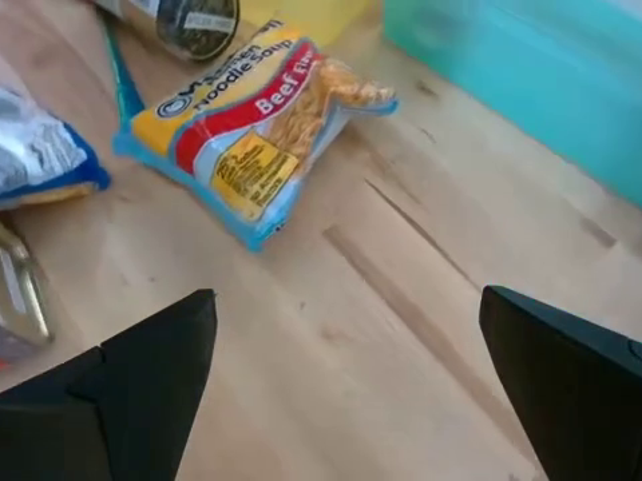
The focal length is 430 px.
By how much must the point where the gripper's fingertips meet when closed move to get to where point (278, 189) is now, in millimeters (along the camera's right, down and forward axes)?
(-30, -42, 97)

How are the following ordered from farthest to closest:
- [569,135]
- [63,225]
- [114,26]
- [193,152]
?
1. [114,26]
2. [569,135]
3. [63,225]
4. [193,152]

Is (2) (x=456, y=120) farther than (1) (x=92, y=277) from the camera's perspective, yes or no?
Yes

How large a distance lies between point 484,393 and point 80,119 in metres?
0.286

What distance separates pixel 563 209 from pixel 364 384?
160 mm

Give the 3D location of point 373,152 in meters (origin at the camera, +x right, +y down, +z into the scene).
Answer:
(0.033, -0.055, 0.274)

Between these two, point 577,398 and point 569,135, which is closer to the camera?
point 577,398

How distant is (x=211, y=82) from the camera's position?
0.235 meters

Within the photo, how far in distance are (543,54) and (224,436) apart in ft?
0.846

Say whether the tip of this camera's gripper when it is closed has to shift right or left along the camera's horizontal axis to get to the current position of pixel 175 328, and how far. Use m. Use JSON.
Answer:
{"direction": "left", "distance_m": 0.038}

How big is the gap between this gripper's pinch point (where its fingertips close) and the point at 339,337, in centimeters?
11.5

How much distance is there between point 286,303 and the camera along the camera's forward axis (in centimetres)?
22.7

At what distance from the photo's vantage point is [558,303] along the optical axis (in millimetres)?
233

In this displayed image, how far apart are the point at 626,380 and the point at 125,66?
329 millimetres

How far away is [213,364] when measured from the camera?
21.2cm

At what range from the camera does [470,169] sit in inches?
10.65

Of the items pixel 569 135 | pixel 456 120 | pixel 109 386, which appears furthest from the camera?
pixel 456 120

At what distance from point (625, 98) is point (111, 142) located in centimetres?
28.1

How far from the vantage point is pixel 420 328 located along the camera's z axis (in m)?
0.224

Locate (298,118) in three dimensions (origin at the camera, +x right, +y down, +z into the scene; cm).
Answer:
(-1.1, -6.1, 21.7)

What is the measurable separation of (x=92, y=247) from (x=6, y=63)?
0.555 feet

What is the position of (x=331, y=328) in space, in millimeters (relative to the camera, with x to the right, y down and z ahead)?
(5, 44, 222)

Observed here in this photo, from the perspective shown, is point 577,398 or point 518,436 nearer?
point 577,398

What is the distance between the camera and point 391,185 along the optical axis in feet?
0.863

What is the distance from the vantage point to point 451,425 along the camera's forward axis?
0.203 metres

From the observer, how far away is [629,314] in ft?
0.759

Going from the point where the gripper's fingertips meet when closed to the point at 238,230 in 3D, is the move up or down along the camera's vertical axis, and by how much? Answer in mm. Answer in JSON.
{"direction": "up", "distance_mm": 23}
